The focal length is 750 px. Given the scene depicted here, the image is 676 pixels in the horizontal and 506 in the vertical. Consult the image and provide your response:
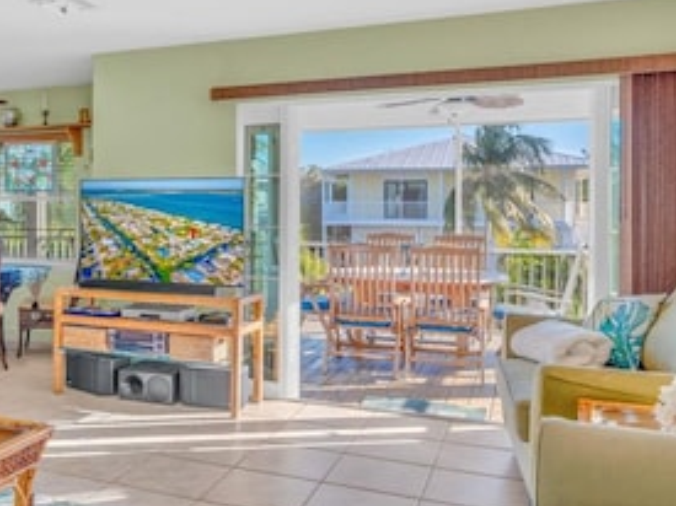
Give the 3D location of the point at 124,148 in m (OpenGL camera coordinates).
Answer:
(-1.49, 0.73, -5.06)

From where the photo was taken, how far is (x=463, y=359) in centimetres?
634

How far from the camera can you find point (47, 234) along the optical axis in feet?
21.8

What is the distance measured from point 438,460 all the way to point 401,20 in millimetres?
2423

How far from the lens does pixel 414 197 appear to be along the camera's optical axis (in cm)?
1006

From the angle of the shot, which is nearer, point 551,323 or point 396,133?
point 551,323

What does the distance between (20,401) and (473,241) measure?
3.94 metres

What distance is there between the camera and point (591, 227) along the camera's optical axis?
4521 millimetres

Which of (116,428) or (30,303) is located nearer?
(116,428)

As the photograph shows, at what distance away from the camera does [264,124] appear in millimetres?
4853

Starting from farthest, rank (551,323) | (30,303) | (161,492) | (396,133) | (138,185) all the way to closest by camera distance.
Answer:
(396,133) → (30,303) → (138,185) → (551,323) → (161,492)

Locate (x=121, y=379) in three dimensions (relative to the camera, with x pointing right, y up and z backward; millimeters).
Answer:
(-1364, -799, -4614)

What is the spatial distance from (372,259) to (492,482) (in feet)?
7.59

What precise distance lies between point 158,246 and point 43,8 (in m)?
1.61

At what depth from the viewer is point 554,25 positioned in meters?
4.34

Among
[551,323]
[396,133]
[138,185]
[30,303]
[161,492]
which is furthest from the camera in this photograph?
[396,133]

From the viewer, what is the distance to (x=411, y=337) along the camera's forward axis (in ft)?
18.8

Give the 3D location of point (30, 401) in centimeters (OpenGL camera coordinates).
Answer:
(-188, -92, -439)

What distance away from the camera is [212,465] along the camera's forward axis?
351cm

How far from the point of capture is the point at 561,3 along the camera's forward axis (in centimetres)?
430

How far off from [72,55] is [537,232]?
563 cm

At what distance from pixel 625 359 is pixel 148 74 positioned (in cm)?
329

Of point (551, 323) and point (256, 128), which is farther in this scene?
point (256, 128)
